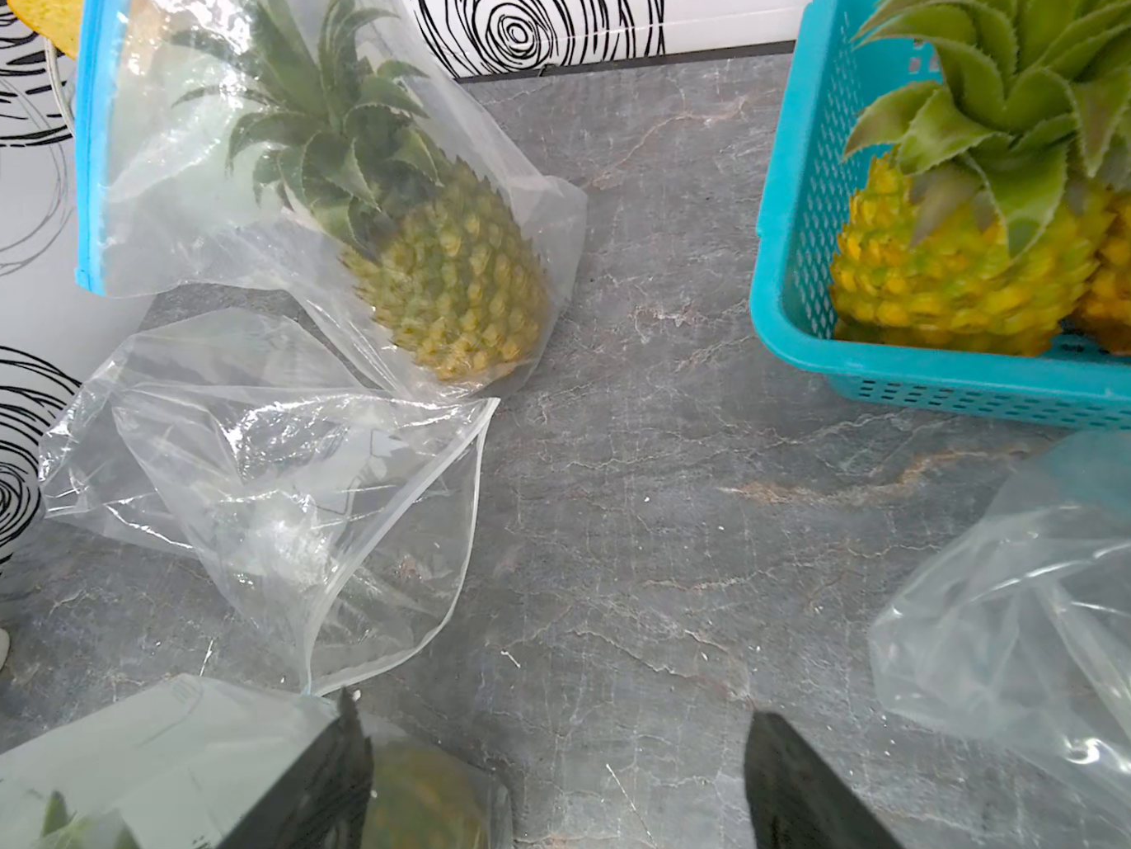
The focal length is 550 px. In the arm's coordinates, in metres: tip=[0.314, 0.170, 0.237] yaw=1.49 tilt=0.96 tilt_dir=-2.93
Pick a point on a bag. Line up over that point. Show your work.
Bag: at (290, 157)
Spot straight below the gripper: (726, 715)
Offset right in the image ≈ -0.135 m
Offset up in the image ≈ 0.204 m
Image right, in the arm's axes = (cos(yaw), sin(yaw)) = (cos(1.49), sin(1.49)) = (0.081, 0.997)
Image up, in the arm's axes = (-sin(yaw), cos(yaw)) = (-0.997, 0.081)
Move = offset right * image right + offset up * image up = -0.135 * (0.081, 0.997) + 0.204 * (-0.997, 0.081) = (-0.214, -0.118) m
Goal = tip + move = (0.314, 0.170) + (-0.214, -0.118) = (0.100, 0.052) m
Length of the move = sqrt((-0.214)^2 + (-0.118)^2) = 0.244 m
Lined up before moving (within 0.02 m)? 0.244 >= 0.02, so no
